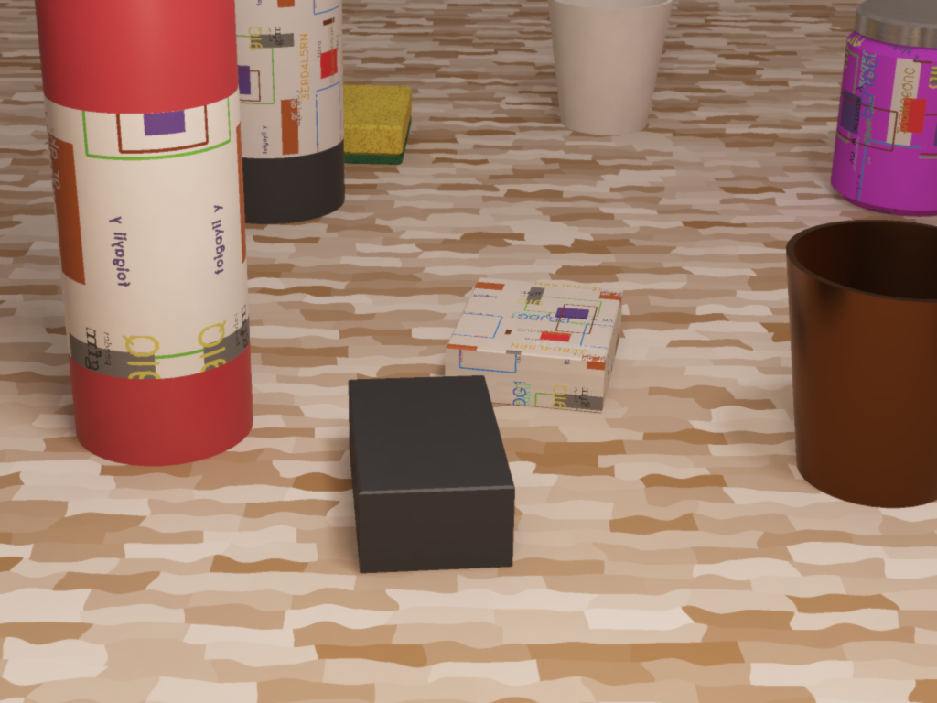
depth at the cup @ (866, 360) ... 606 mm
measured depth of the box @ (539, 342) ... 716 mm
spatial distance the cup @ (866, 360) to the point at (327, 116) ... 416 mm
the point at (437, 462) depth value ... 594 mm
